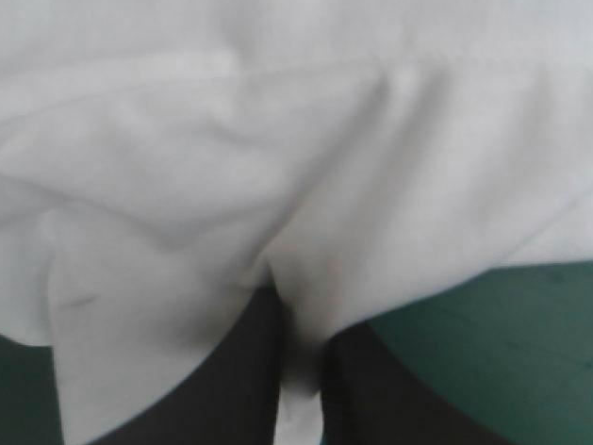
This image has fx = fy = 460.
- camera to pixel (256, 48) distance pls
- 3.7 inches
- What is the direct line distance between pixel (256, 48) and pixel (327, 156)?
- 1.1 inches
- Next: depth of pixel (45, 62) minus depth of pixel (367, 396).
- 0.9 inches
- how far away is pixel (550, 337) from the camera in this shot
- 4.2 inches
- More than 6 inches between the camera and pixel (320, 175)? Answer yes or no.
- no
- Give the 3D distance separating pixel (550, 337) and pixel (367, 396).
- 2.2 inches
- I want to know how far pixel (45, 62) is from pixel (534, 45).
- 3.8 inches
